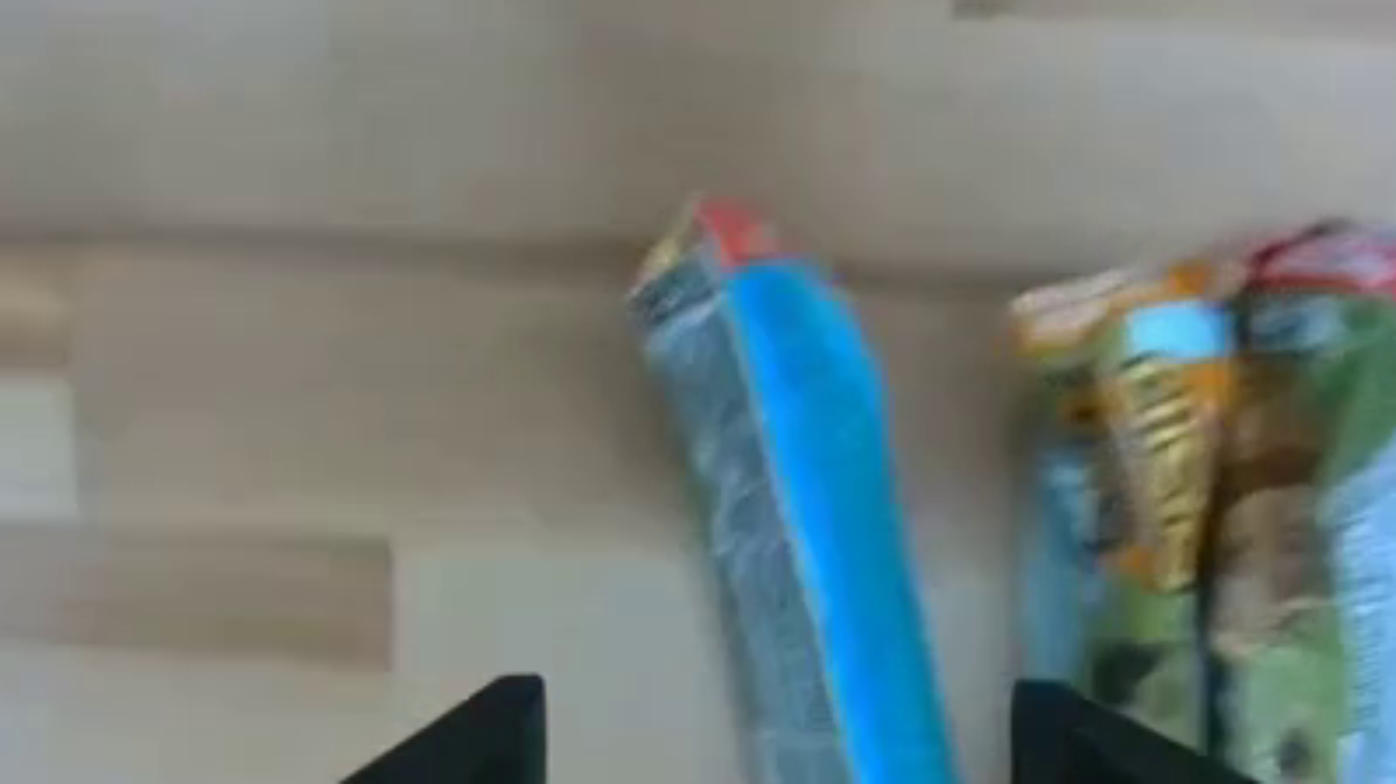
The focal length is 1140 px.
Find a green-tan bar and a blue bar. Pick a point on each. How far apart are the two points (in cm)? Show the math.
Green-tan bar: at (1264, 554), depth ~ 17.3 cm
Blue bar: at (809, 645), depth ~ 16.4 cm
Offset across the image ~ 7.2 cm
Depth offset = 17.3 - 16.4 = 0.9 cm
Straight-line distance = sqrt(offset across the image**2 + depth offset**2) = sqrt(7.2**2 + 0.9**2) = 7.3 cm
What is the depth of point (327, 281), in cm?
17.9
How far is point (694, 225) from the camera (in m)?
0.160
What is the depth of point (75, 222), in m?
0.176
